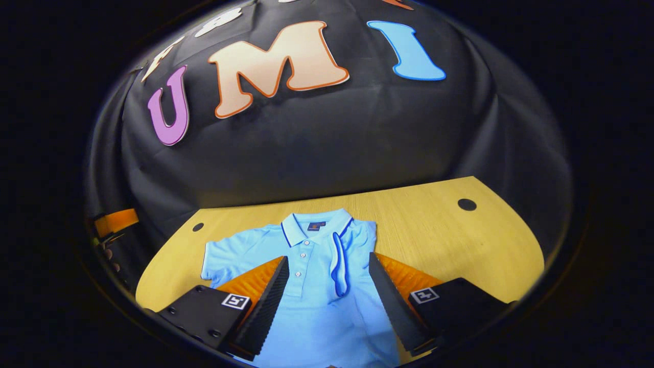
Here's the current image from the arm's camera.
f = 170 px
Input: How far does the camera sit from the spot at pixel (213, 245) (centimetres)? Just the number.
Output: 35.4
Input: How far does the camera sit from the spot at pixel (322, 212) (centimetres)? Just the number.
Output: 42.7
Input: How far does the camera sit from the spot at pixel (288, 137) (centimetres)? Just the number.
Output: 38.0
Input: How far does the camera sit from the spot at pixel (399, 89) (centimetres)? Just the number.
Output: 29.9
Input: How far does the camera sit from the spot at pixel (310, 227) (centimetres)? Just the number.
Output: 38.1
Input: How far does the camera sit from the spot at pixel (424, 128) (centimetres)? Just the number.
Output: 35.0
